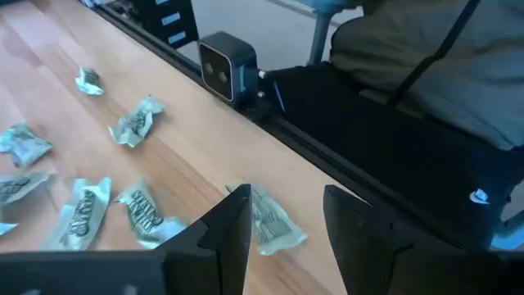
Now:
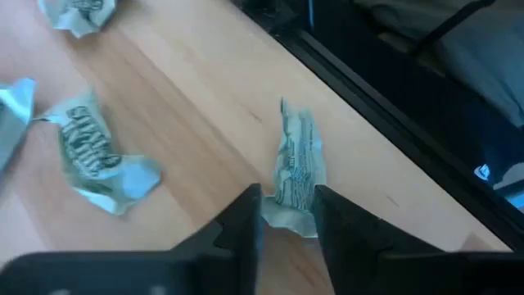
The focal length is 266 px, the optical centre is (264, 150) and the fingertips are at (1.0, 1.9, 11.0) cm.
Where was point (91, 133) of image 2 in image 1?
[144, 205]
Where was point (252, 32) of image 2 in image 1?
[242, 123]
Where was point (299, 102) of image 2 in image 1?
[276, 171]
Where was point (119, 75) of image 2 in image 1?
[157, 166]
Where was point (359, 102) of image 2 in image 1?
[326, 166]
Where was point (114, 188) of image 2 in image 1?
[159, 238]
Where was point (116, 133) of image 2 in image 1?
[159, 204]
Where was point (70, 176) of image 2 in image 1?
[135, 233]
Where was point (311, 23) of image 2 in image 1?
[283, 109]
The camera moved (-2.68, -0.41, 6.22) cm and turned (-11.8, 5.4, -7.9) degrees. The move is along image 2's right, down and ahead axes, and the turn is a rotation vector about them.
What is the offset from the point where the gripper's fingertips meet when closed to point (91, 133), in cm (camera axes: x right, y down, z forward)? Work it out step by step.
Match in image 1: (144, 205)
Lens distortion: small
Without the rotation = (144, 205) rotated by (11.8, -5.4, 7.9) degrees = (112, 132)
Shift in x = 112 - 91 = 21 px
Pixels from centre = 112 - 264 = -152 px
Depth = (focal length × move right - pixels from centre × move ahead) / shift = (266 × (-2.68) - (-152) × 6.22) / 21 = (-712.88 - (-945.44)) / 21 = 232.56 / 21 = 11.1 cm
Right of the camera = (x - centre x) × depth / focal length = (91 - 264) × 11.1 / 266 = -7.2 cm
Down from the camera = (y - centre y) × depth / focal length = (133 - 150) × 11.1 / 266 = -0.7 cm
Offset = (right, down, depth) - fingertips = (-7.2, -0.7, 11.1) - (1.0, 1.9, 11.0) = (-8.2, -2.6, 0.1) cm
Would the fingertips close on that exact spot? no
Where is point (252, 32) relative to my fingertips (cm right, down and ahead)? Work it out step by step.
Match in image 1: (242, 123)
Lens distortion: small
Without the rotation = (242, 123) rotated by (11.8, -5.4, 7.9) degrees = (223, 60)
Shift in x = 223 - 252 = -29 px
Pixels from centre = 223 - 264 = -41 px
Depth = (focal length × move right - pixels from centre × move ahead) / shift = (266 × (-2.68) - (-41) × 6.22) / (-29) = (-712.88 - (-255.02)) / (-29) = -457.86 / (-29) = 15.8 cm
Right of the camera = (x - centre x) × depth / focal length = (252 - 264) × 15.8 / 266 = -0.7 cm
Down from the camera = (y - centre y) × depth / focal length = (32 - 150) × 15.8 / 266 = -7.0 cm
Offset = (right, down, depth) - fingertips = (-0.7, -7.0, 15.8) - (1.0, 1.9, 11.0) = (-1.7, -8.9, 4.8) cm
Would the fingertips close on that exact spot? no
